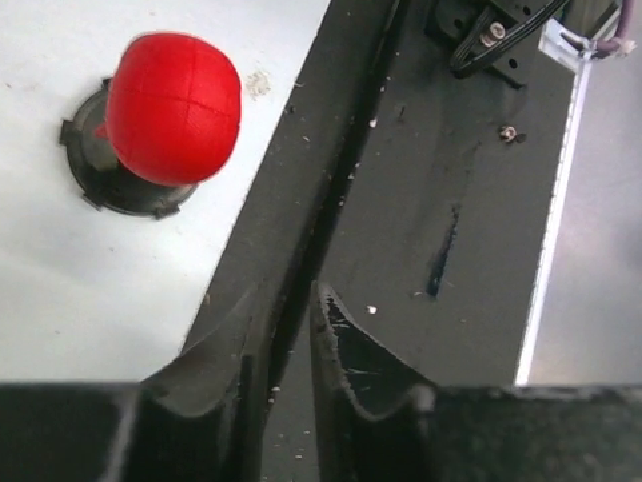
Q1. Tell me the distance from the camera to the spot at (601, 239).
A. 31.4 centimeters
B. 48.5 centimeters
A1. A

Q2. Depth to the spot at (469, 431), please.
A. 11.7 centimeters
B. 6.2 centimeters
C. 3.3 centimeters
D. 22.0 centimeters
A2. C

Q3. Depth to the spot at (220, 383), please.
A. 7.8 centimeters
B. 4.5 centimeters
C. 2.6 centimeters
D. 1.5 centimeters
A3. A

